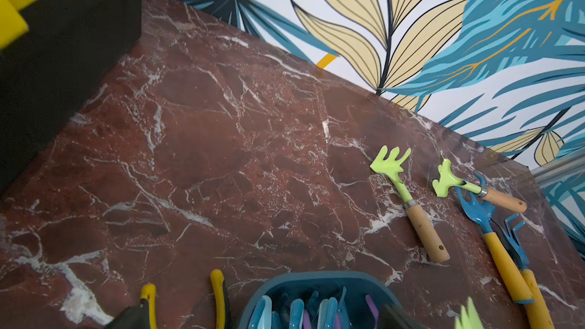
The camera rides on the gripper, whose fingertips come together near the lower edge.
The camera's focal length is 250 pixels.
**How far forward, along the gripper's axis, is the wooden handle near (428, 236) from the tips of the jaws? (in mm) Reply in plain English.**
The remaining forward travel before the fingers are even with the wooden handle near (428, 236) is 219 mm.

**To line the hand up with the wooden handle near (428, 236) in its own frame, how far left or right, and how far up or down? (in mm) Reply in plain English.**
The sideways and vertical offset from the gripper's axis to the wooden handle near (428, 236) is 243 mm to the right and 145 mm down.

